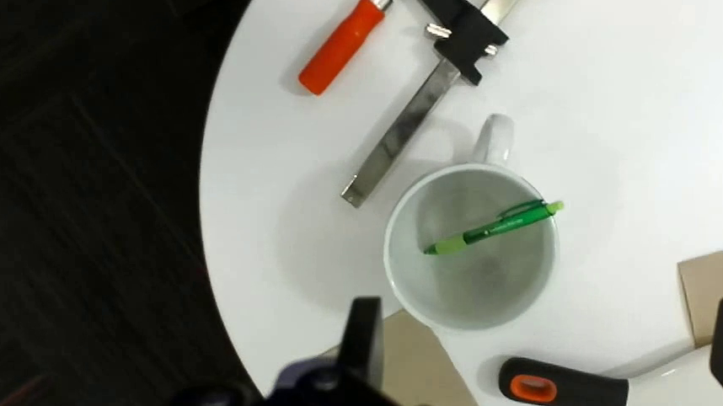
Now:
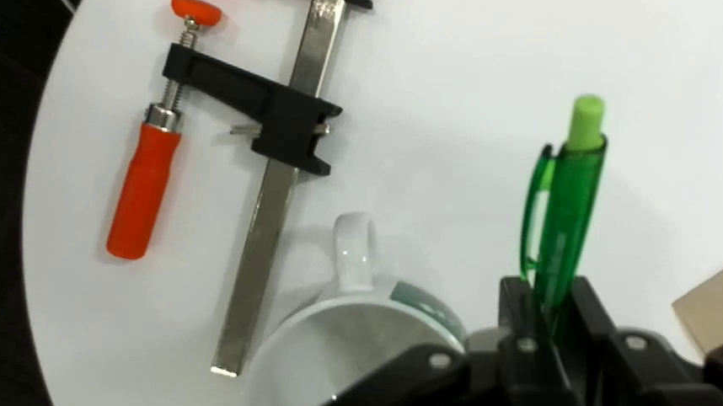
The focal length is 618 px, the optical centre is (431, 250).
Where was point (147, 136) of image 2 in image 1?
[364, 6]
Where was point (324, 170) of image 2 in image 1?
[477, 81]
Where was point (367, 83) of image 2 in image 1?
[530, 30]
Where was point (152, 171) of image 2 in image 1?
[358, 35]
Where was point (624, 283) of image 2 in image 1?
[651, 238]
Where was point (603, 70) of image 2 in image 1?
[693, 83]
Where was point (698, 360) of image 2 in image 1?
[679, 310]
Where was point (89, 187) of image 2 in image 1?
[298, 30]
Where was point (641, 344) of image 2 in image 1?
on the gripper
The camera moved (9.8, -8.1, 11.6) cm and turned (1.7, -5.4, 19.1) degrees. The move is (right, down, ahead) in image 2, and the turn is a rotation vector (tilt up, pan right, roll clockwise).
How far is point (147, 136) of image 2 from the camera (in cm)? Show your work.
Match in image 1: (364, 6)
Lens distortion: small
With the camera's turn undone = (364, 6) rotated by (-1.7, 5.4, -19.1) degrees = (351, 54)
Parallax in x = 351 − 147 = 204 px
Pixels from centre = 351 − 431 = -80 px
Depth = (focal length × move right − pixels from centre × move ahead) ÷ parallax = (618 × 9.8 − (-80) × 11.6) ÷ 204 = (6056.4 − (-928)) ÷ 204 = 6984.4 ÷ 204 = 34.2 cm
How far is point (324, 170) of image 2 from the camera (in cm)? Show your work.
Match in image 1: (477, 81)
Lens distortion: small
With the camera's turn undone = (477, 81) rotated by (-1.7, 5.4, -19.1) degrees = (479, 84)
Parallax in x = 479 − 324 = 155 px
Pixels from centre = 479 − 431 = 48 px
Depth = (focal length × move right − pixels from centre × move ahead) ÷ parallax = (618 × 9.8 − 48 × 11.6) ÷ 155 = (6056.4 − 556.8) ÷ 155 = 5499.6 ÷ 155 = 35.5 cm
